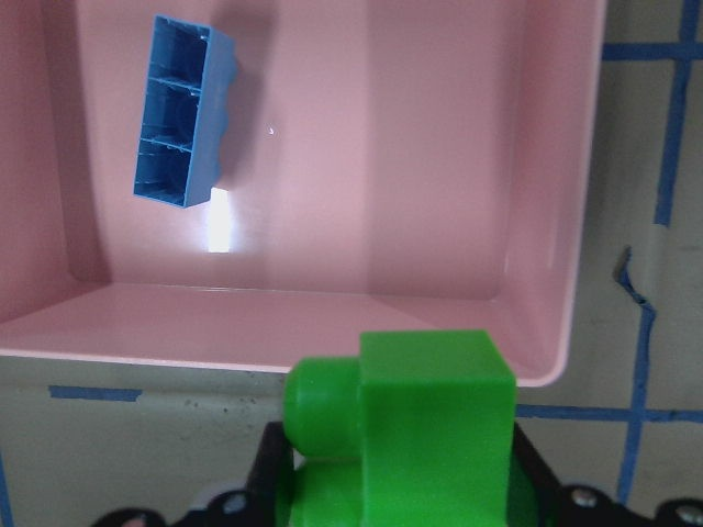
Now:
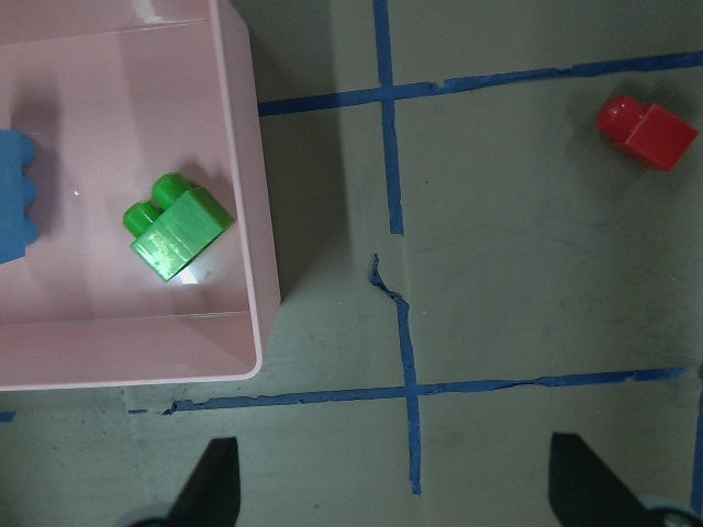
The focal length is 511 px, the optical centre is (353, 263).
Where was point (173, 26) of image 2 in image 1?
out of view
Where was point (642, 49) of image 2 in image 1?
out of view
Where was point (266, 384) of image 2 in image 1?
hidden
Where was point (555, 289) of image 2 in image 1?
out of view
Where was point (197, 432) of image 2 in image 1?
hidden
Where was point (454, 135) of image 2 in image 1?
out of view
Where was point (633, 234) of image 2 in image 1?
out of view
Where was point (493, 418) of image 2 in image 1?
out of view
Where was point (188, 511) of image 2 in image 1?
on the gripper
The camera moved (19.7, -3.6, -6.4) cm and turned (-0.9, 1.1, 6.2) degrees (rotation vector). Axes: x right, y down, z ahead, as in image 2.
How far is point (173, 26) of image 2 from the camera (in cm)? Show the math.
In image 1: out of view, so can't triangulate
Depth ≈ 35.6 cm
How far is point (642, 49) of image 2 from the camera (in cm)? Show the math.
In image 1: out of view, so can't triangulate
Depth ≈ 35.3 cm
